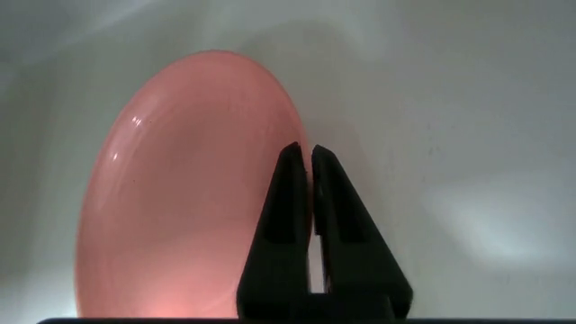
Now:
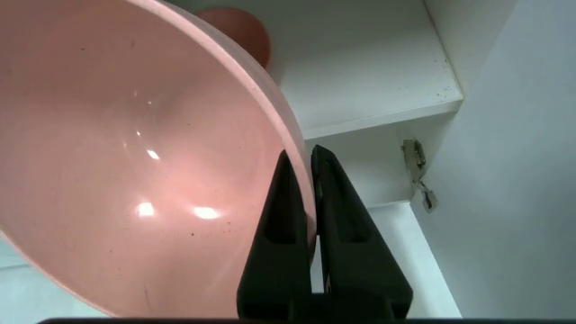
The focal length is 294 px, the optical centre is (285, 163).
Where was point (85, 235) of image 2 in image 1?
out of view
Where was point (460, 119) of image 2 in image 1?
out of view
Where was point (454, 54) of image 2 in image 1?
out of view
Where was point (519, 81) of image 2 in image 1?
out of view
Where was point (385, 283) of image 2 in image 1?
on the gripper
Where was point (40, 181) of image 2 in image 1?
out of view
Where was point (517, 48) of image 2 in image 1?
out of view
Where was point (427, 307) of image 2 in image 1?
out of view
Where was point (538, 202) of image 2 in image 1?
out of view
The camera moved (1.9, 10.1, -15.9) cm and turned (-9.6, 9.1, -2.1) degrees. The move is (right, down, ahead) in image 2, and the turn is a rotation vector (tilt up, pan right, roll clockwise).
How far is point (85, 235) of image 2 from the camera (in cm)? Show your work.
Match in image 1: out of view, so can't triangulate
Estimated depth: about 14.9 cm
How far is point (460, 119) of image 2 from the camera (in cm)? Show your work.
Match in image 1: out of view, so can't triangulate
Estimated depth: about 24.8 cm
